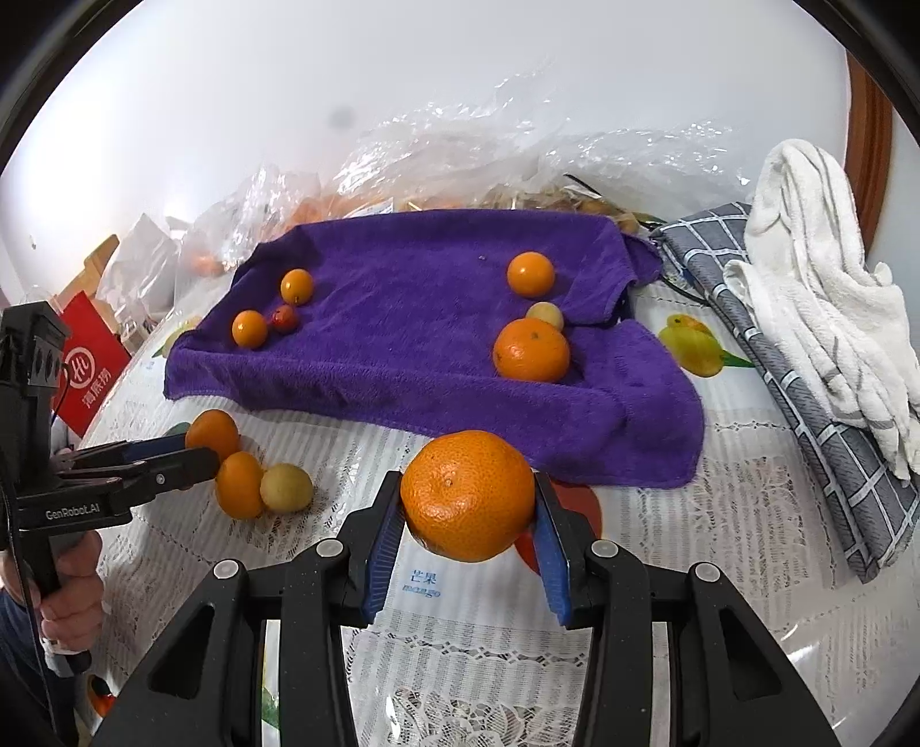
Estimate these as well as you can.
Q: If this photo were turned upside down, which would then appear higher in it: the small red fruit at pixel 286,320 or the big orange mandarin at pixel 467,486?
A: The big orange mandarin
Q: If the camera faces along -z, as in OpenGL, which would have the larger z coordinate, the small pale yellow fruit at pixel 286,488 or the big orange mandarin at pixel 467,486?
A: The big orange mandarin
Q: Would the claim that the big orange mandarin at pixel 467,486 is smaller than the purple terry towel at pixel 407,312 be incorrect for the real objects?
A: No
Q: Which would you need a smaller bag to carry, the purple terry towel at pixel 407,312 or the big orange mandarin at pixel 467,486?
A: The big orange mandarin
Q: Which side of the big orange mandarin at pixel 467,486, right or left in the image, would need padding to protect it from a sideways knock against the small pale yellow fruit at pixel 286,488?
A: Left
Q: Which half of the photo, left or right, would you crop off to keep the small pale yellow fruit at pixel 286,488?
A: Right
